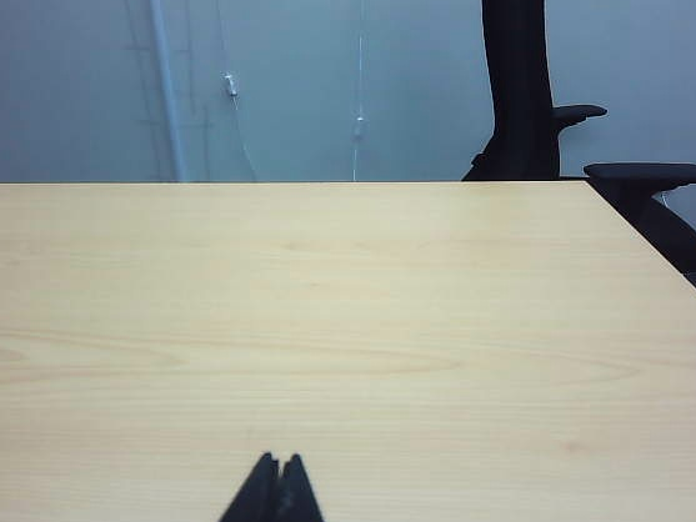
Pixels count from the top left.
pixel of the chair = (530,73)
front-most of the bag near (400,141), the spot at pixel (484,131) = not in the image
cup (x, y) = not found
